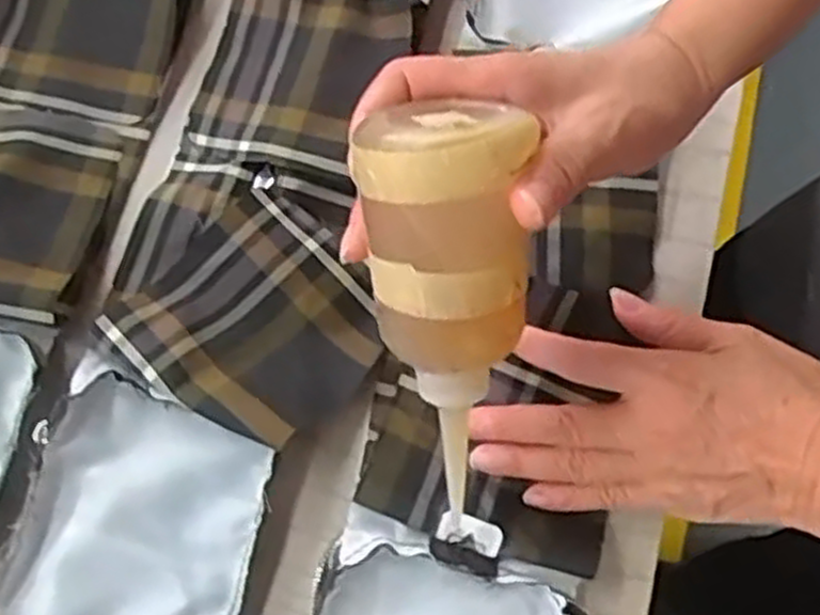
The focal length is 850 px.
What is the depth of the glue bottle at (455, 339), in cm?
33.0
